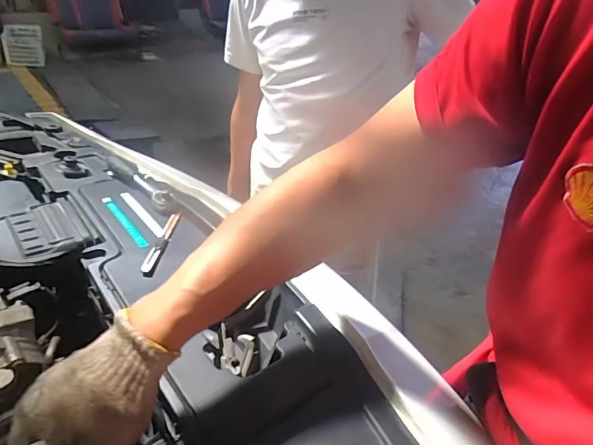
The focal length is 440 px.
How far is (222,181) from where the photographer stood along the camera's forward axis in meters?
2.576

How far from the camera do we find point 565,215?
0.847 feet

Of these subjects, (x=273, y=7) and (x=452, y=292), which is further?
(x=452, y=292)

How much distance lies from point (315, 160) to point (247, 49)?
567mm

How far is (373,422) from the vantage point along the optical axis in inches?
16.45

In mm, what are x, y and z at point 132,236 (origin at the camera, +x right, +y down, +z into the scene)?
(-227, 19, 607)

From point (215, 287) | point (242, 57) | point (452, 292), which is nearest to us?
point (215, 287)

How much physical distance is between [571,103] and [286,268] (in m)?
0.256

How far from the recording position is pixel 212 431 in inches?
15.53

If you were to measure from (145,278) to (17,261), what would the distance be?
0.569 feet

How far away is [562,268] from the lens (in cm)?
27.4

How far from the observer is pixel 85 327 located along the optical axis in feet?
2.675

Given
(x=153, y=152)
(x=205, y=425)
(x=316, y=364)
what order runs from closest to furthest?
(x=205, y=425)
(x=316, y=364)
(x=153, y=152)

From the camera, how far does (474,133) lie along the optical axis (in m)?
0.297

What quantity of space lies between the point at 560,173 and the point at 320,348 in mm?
308

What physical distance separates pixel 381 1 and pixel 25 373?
72.6cm

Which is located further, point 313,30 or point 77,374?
point 313,30

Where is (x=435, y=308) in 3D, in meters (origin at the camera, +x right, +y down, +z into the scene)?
(0.630, 0.390, 1.998)

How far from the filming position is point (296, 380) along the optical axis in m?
0.447

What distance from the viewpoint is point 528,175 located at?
290mm

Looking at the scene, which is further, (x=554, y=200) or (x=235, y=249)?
(x=235, y=249)

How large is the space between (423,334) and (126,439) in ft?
5.769

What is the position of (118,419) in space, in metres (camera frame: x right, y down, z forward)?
(-0.124, 0.137, 0.306)
